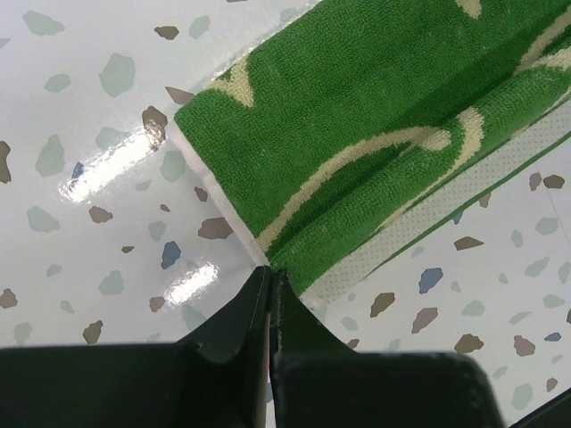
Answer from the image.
estimated depth of the point at (5, 160): 0.16 m
the point at (244, 31) distance from viewpoint: 0.16 m
the point at (282, 206) compared to the point at (508, 224), nearer: the point at (282, 206)
distance from the point at (244, 31) to the point at (508, 224): 0.18 m
the point at (219, 297) depth (from camera): 0.19 m
depth at the point at (49, 213): 0.17 m
the point at (191, 232) distance from viewpoint: 0.18 m
